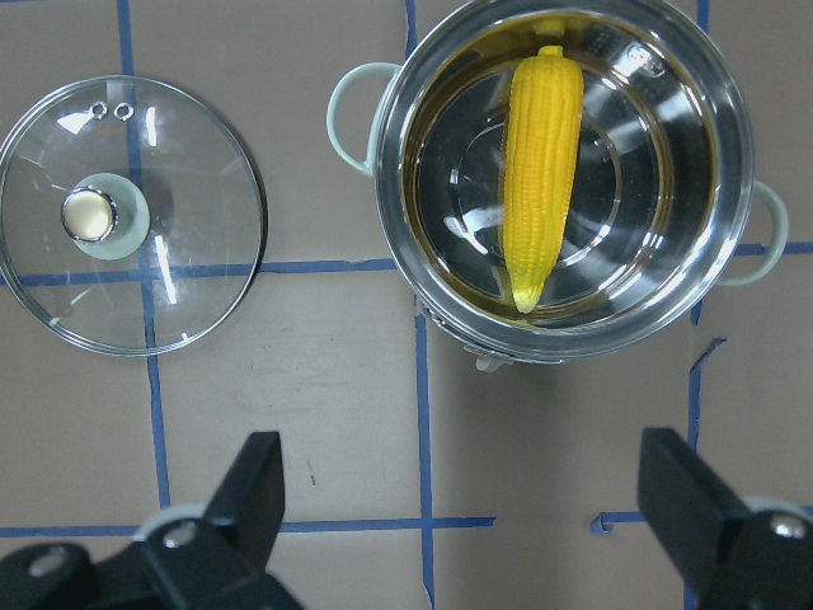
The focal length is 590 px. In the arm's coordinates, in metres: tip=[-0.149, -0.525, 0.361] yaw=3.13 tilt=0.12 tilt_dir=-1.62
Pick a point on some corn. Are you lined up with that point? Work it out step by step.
Corn: pixel (546, 85)
Going straight down, the gripper lands at: (440, 329)
Offset right in the picture ≈ 0.074 m
Offset up in the picture ≈ 0.163 m
Picture right, in the arm's axes = (cos(yaw), sin(yaw)) = (cos(3.13), sin(3.13)) = (-1.000, 0.012)
Picture up, in the arm's axes = (-sin(yaw), cos(yaw)) = (-0.012, -1.000)
Move = offset right · picture right + offset up · picture up = 0.074 · (-1.000, 0.012) + 0.163 · (-0.012, -1.000) = (-0.076, -0.162) m
New position = tip + move = (-0.149, -0.525) + (-0.076, -0.162) = (-0.225, -0.687) m
Distance to move = √((-0.076)² + (-0.162)²) = 0.179 m
Lined up (within 0.02 m)? 0.179 ≥ 0.02, so no
